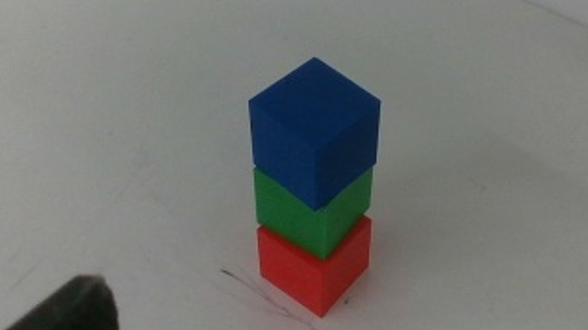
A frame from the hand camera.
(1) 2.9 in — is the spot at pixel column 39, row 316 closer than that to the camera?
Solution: no
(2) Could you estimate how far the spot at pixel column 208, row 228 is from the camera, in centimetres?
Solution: 56.7 cm
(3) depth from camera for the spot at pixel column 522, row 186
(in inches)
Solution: 23.2 in
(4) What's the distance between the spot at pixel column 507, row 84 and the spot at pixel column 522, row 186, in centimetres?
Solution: 10.5 cm
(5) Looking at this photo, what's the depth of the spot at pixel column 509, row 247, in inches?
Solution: 21.8 in
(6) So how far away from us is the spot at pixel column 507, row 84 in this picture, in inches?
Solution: 25.9 in
